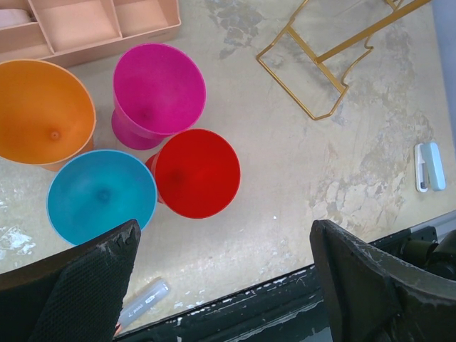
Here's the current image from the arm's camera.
### To get the blue cup at column 103, row 188 sliding away from the orange cup at column 30, row 112, which side of it do I hit, right or left, camera view?
a: right b: left
b: left

### Which direction, right or left, do you sweep the blue cup at column 103, row 188 to get it farther from the gripper, as the camera sees it?
a: right b: left
b: left

### From the camera's view, if a tape measure were pulled out from the orange cup at column 30, row 112 to reach the gripper, which way would it extend, right or left?
a: left b: right
b: right

### If you crop this photo from the bottom edge upward, is the orange cup at column 30, row 112 the last of the two to be cut away, compared with the blue cup at column 103, row 188?
a: yes b: no
a: yes

